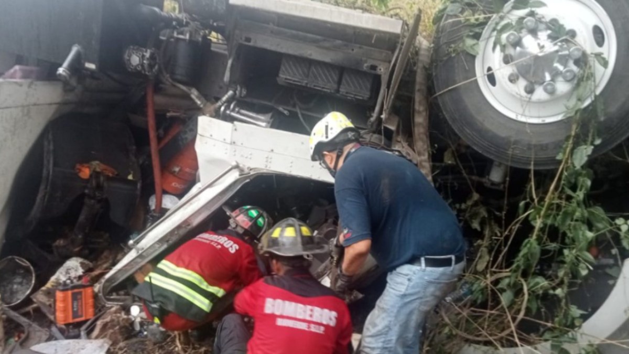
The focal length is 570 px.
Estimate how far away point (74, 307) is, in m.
3.719
